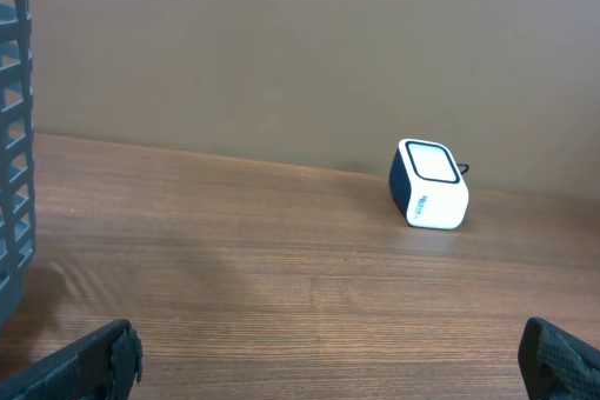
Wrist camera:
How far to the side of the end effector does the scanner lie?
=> Roughly 13.4 cm right.
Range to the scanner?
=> 51.5 cm or so.
